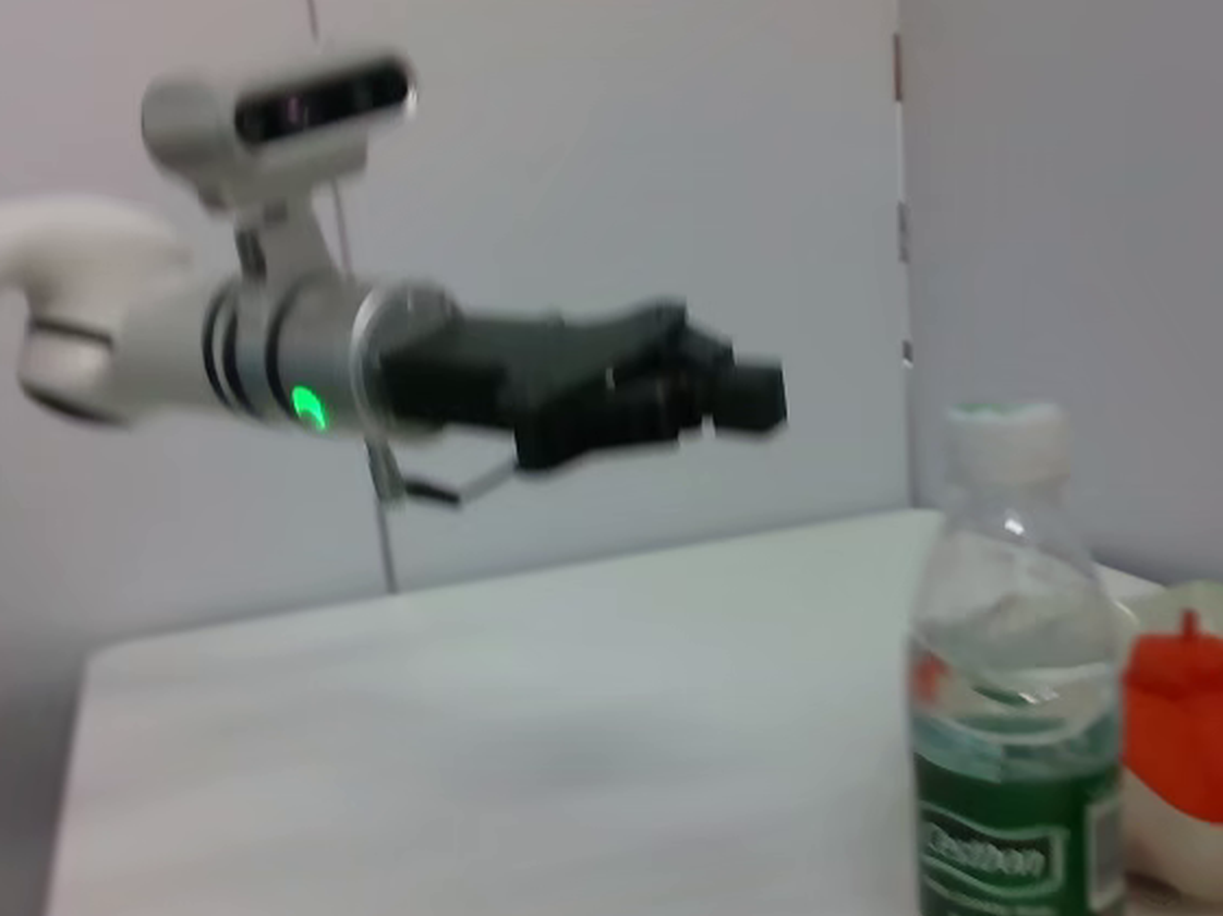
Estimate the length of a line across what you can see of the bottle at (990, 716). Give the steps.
True size ≈ 5.6 cm
Endpoints: (909, 716), (1121, 718)
Apparent size = sqrt((1121 - 909)^2 + (718 - 716)^2) = 212 px
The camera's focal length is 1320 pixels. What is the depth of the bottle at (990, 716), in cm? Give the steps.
Distance from the camera = focal length * true size / apparent size = 1320 * 5.6 / 212 = 34.9 cm
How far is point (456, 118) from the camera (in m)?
0.831
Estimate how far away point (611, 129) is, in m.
0.869
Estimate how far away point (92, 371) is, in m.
0.518
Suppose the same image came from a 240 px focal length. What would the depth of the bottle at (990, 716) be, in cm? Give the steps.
Distance from the camera = focal length * true size / apparent size = 240 * 5.6 / 212 = 6.3 cm
